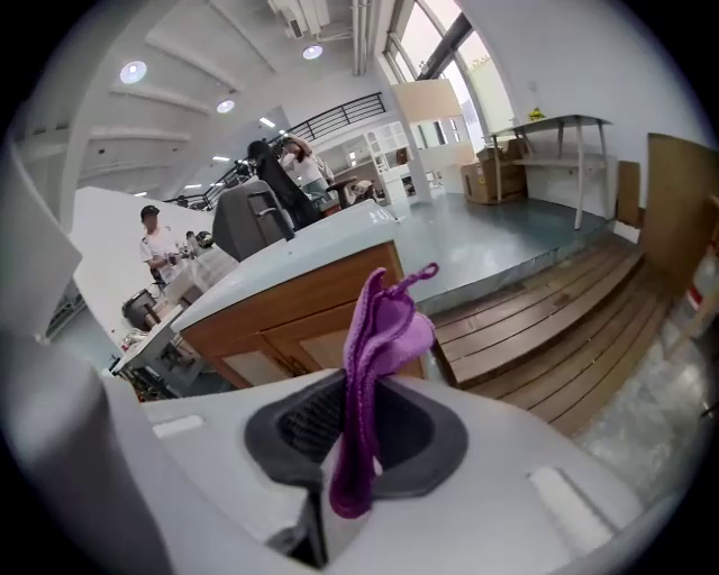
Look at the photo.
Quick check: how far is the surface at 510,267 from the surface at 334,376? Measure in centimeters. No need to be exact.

104 centimeters

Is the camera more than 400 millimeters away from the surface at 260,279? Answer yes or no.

no

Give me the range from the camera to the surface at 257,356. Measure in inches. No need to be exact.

15 inches

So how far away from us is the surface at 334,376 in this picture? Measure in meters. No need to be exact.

0.09 meters

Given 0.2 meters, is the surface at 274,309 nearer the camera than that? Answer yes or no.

no

